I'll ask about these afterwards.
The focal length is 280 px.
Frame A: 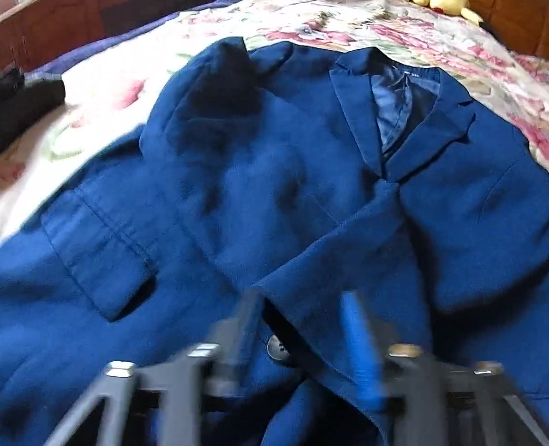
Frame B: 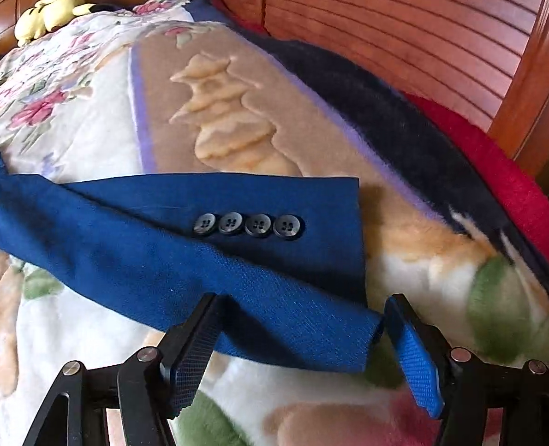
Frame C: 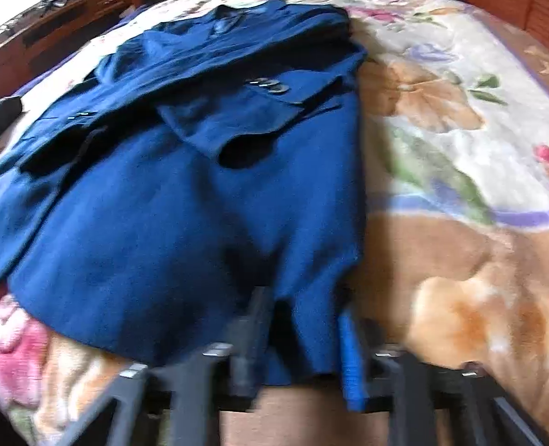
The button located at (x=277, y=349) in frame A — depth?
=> 12.1 cm
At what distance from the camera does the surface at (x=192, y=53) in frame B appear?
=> 29.1 cm
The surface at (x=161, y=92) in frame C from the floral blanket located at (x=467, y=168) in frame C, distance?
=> 24.4 cm
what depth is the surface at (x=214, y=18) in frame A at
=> 61.7 cm
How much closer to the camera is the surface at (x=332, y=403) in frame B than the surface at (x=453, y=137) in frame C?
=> 9.1 cm
